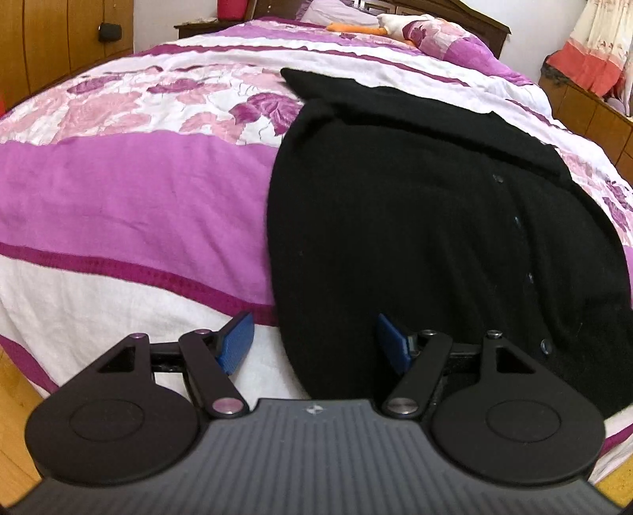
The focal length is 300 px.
Are the camera and the spot at pixel column 567, row 232 separated by more than 500 millimetres? Write 1 for yes and 0 for no. -> 0
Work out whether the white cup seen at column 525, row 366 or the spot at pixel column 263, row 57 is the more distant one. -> can't see any white cup
What's the depth of the spot at pixel column 528, row 42 in this frame in mm? A rough figure will do. Don't use digits. -> one thousand five hundred nine millimetres
Find a black buttoned garment and give the pixel. -> column 415, row 206
